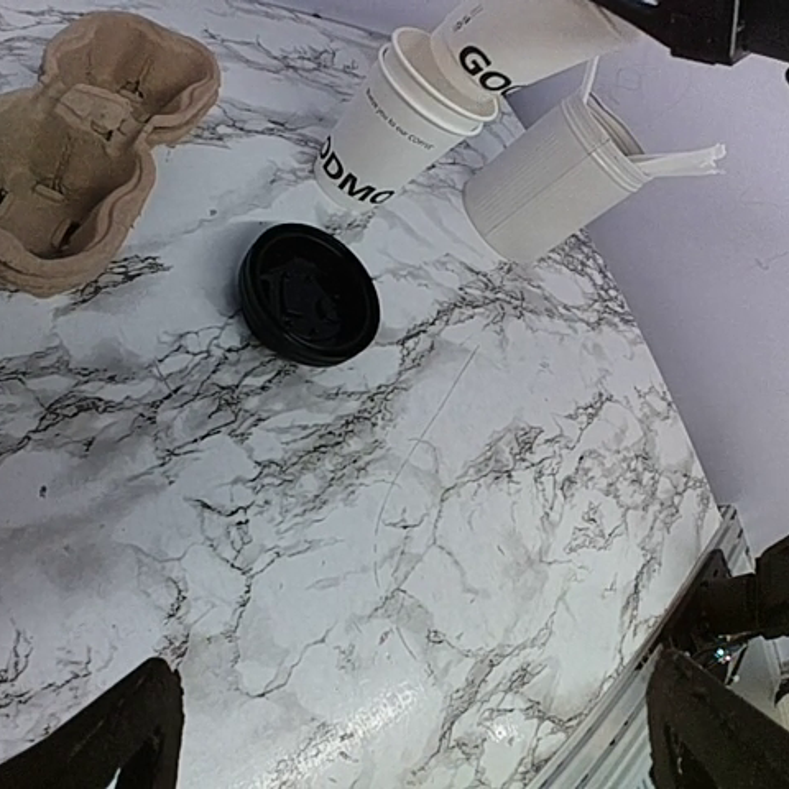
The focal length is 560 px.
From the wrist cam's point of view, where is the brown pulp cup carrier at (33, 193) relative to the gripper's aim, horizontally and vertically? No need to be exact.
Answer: Translate 8 inches left and 4 inches up.
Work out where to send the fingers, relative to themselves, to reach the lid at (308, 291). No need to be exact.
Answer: Head 3 inches left, 0 inches up and 11 inches forward.
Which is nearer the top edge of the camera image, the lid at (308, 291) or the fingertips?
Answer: The lid at (308, 291) is nearer the top of the camera image than the fingertips.
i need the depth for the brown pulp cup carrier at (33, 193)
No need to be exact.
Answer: It's 9 inches away.
